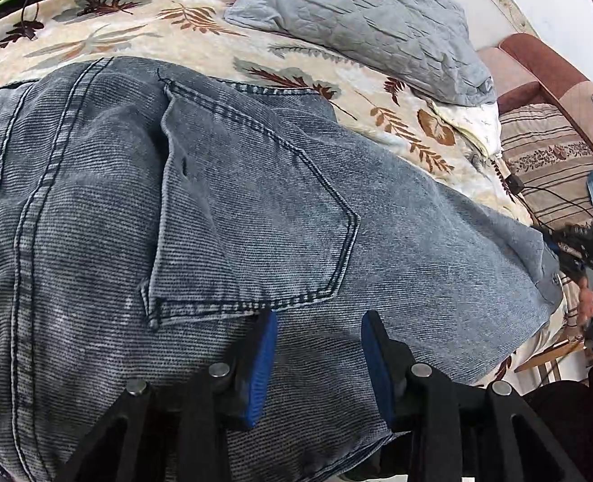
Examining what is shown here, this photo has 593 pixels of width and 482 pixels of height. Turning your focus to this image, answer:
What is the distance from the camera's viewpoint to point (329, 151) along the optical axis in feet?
0.592

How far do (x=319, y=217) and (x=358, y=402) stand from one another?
9.8 centimetres

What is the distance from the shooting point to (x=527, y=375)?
742 millimetres

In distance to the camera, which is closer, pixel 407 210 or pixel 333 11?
pixel 407 210

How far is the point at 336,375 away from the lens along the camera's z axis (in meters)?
0.111

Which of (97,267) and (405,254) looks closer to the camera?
(97,267)

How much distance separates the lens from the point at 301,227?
14.4cm

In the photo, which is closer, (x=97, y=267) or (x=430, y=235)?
(x=97, y=267)

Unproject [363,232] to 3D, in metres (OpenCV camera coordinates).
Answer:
(0.041, -0.005, 0.167)

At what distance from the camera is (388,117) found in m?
0.362

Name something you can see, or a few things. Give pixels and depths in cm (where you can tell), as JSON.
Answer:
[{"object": "leaf-print blanket", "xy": [146, 22]}, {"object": "grey quilted pillow", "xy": [362, 15], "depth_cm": 37.0}, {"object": "striped sofa", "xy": [556, 154]}]

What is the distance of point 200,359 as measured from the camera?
3.38 inches

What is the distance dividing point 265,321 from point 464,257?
0.189 m

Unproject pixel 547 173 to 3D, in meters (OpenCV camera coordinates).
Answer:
(0.696, -0.197, 0.519)

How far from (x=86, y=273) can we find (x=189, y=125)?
0.080m

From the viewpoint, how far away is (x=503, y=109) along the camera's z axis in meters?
0.672

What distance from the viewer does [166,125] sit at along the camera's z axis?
0.335 ft

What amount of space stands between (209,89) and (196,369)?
13.3 centimetres
